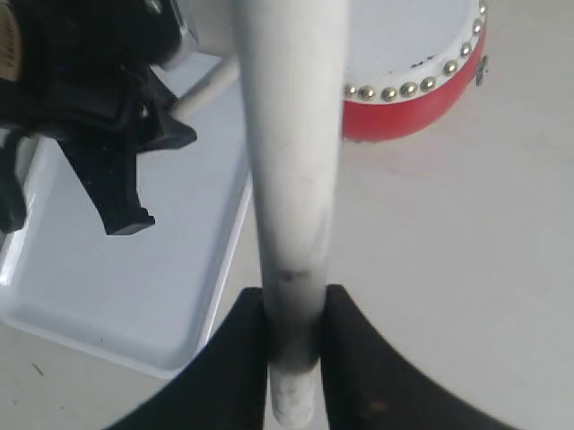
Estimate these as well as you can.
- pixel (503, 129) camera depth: 34.6 cm
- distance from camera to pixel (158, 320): 36.1 cm
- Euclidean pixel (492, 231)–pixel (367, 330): 28.2 cm
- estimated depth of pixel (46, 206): 38.9 cm
